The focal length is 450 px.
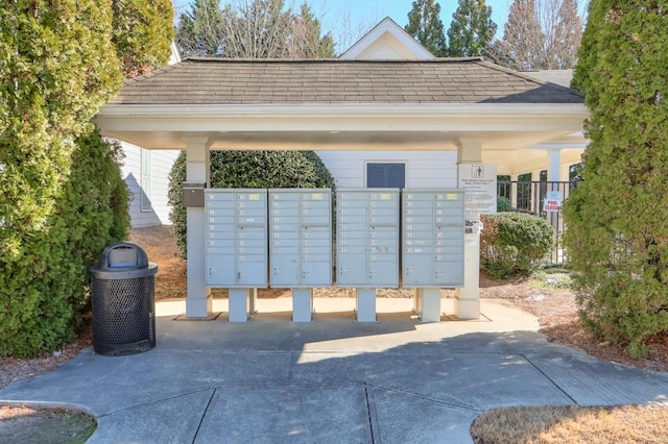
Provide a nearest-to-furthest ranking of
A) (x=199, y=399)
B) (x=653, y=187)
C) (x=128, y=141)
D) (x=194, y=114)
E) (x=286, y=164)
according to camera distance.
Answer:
(x=199, y=399) → (x=653, y=187) → (x=194, y=114) → (x=128, y=141) → (x=286, y=164)

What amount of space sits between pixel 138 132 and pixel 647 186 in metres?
5.93

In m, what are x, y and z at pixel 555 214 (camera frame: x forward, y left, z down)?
(11.99, -5.97, -0.21)

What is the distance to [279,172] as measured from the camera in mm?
8648

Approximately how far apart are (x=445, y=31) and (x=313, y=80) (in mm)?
28237

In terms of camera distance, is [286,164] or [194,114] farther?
[286,164]

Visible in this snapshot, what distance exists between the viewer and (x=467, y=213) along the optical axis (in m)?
6.20

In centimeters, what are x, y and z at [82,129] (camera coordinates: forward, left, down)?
(488, 275, -101)

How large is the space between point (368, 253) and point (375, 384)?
7.18 ft

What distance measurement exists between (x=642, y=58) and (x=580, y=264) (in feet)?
7.38

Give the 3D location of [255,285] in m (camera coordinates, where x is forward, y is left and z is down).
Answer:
(6.00, 1.06, 0.85)

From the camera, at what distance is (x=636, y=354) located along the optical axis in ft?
15.4

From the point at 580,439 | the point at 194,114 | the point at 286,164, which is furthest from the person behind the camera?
the point at 286,164

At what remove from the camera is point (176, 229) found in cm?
894

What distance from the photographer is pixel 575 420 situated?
3402 mm

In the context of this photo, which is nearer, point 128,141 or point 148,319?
point 148,319

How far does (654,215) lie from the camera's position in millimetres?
4492

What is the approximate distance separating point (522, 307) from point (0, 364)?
6.93 m

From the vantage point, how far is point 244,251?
5.97 metres

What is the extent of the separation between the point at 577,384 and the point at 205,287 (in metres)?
4.58

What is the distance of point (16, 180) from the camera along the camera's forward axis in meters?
4.20

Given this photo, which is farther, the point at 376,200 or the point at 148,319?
the point at 376,200

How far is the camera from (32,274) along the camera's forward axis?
450 centimetres
